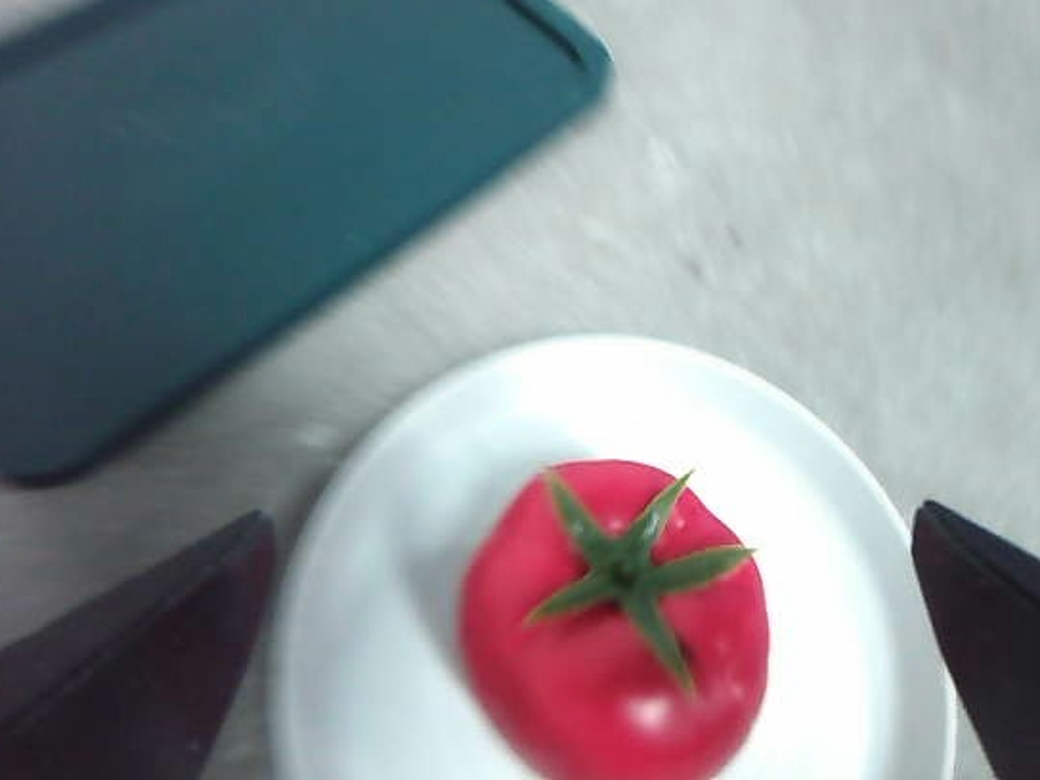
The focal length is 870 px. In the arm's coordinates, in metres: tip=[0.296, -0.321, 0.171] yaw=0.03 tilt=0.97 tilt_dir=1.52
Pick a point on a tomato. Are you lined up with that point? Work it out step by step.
Tomato: at (614, 664)
Going straight down, the gripper lands at: (560, 680)
Gap right in the picture ≈ 0.012 m
Gap up in the picture ≈ 0.003 m
Picture right, in the arm's axes = (cos(yaw), sin(yaw)) = (cos(0.03), sin(0.03)) = (1.000, 0.030)
Picture up, in the arm's axes = (-sin(yaw), cos(yaw)) = (-0.030, 1.000)
Move = gap right · picture right + gap up · picture up = 0.012 · (1.000, 0.030) + 0.003 · (-0.030, 1.000) = (0.012, 0.003) m
Goal = tip + move = (0.296, -0.321) + (0.012, 0.003) = (0.308, -0.318) m
Length of the move = √(0.012² + 0.003²) = 0.012 m
Lined up (within 0.02 m)? 0.012 < 0.02, so yes
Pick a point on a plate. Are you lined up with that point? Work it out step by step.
Plate: at (373, 702)
Going straight down, the gripper lands at: (560, 680)
Gap right in the picture ≈ -0.047 m
Gap up in the picture ≈ 0.004 m
Picture right, in the arm's axes = (cos(yaw), sin(yaw)) = (cos(0.03), sin(0.03)) = (1.000, 0.030)
Picture up, in the arm's axes = (-sin(yaw), cos(yaw)) = (-0.030, 1.000)
Move = gap right · picture right + gap up · picture up = -0.047 · (1.000, 0.030) + 0.004 · (-0.030, 1.000) = (-0.047, 0.003) m
Goal = tip + move = (0.296, -0.321) + (-0.047, 0.003) = (0.249, -0.318) m
Length of the move = √((-0.047)² + 0.003²) = 0.047 m
Lined up (within 0.02 m)? 0.047 ≥ 0.02, so no
